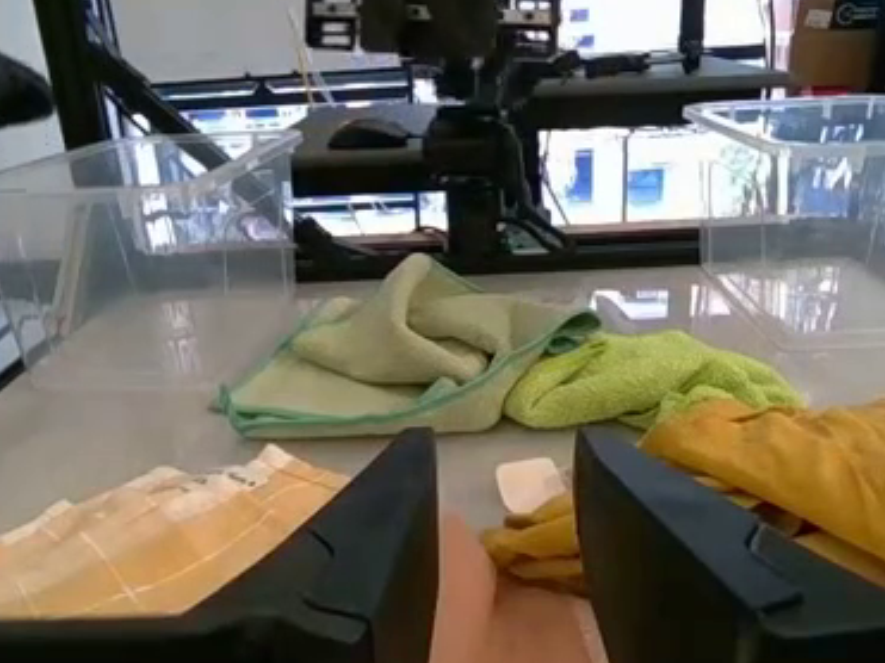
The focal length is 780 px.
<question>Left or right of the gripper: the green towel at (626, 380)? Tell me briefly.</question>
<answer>Easy: right.</answer>
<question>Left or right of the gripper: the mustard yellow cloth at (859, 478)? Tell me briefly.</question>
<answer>Easy: right.</answer>
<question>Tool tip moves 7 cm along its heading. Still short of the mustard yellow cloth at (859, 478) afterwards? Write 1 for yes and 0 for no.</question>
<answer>1</answer>
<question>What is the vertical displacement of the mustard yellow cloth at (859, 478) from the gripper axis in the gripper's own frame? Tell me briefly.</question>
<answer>9.2 cm down.</answer>
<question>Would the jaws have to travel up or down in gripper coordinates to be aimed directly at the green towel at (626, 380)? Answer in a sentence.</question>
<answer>Move the gripper down.</answer>
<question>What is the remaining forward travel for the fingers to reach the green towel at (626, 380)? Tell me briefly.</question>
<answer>31.7 cm forward.</answer>
